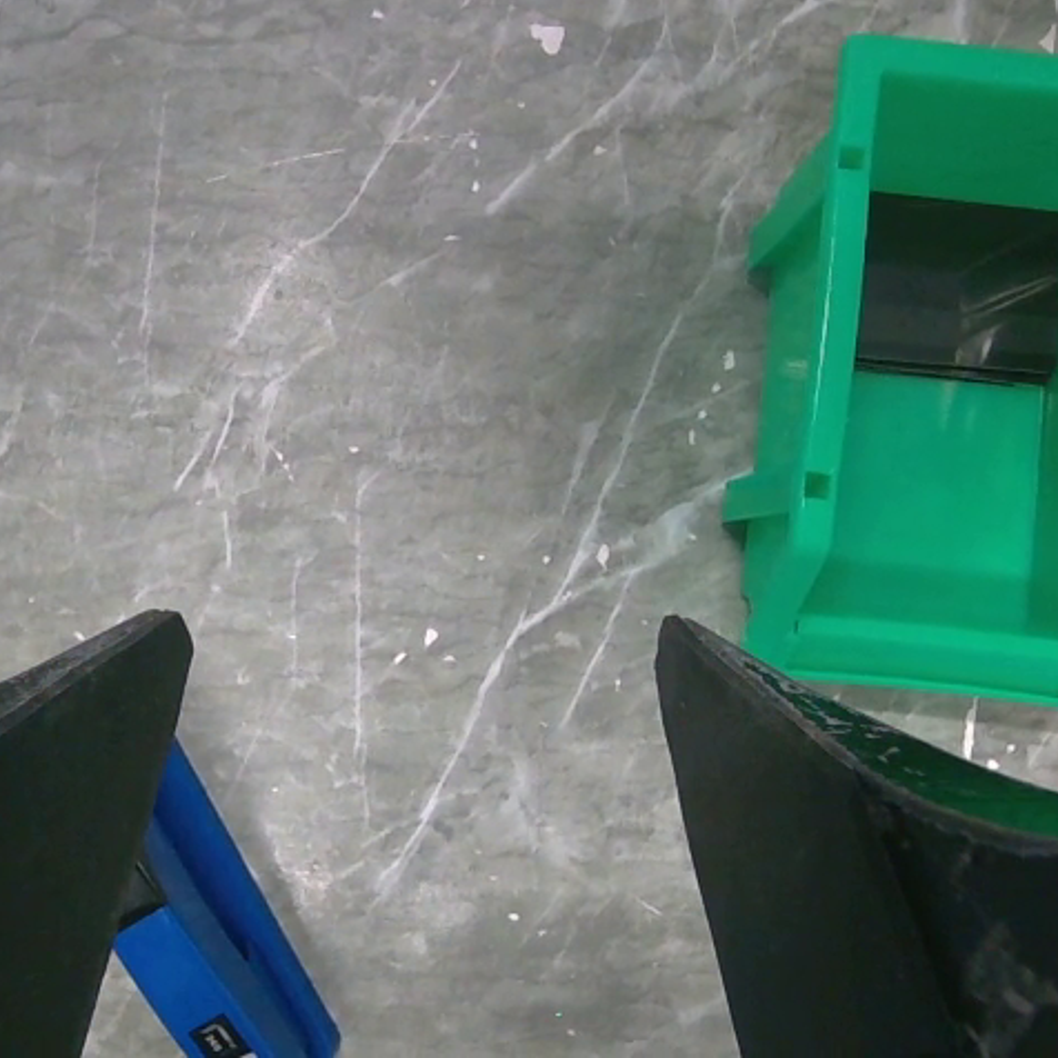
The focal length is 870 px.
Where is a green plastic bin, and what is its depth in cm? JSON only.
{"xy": [952, 534], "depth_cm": 30.5}
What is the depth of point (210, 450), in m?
0.314
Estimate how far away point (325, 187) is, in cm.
31.6
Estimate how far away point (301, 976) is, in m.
0.302
